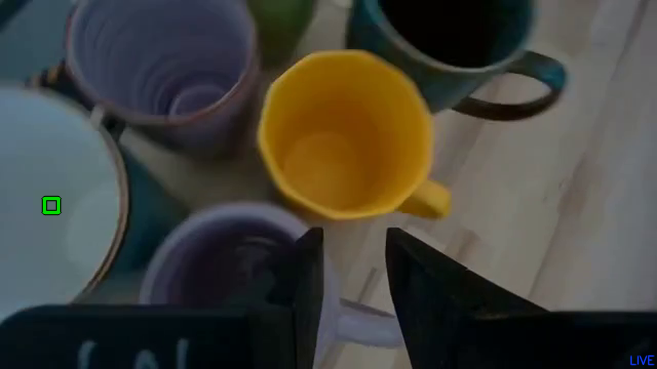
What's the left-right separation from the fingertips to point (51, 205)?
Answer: 0.108 meters to the left.
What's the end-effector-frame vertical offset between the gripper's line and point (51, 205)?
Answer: 0.010 meters up.
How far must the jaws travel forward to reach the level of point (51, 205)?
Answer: About 0.009 meters.
